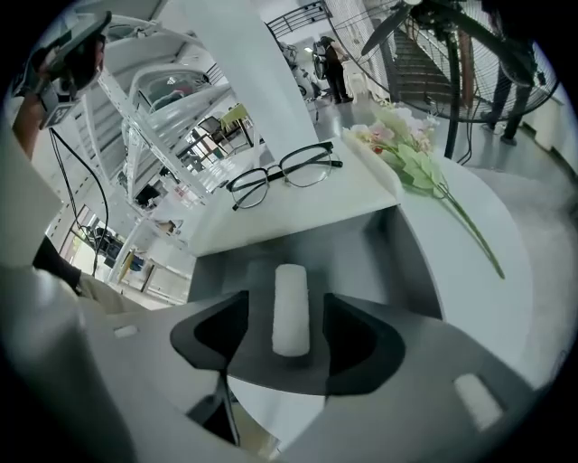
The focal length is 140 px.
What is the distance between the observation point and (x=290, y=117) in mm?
555

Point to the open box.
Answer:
(398, 253)

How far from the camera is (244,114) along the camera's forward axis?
179.0 cm

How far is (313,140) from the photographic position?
0.706 m

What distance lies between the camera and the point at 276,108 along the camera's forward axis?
0.509m

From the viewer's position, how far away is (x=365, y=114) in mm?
1402

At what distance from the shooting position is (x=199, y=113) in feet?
2.128

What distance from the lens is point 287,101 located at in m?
0.500
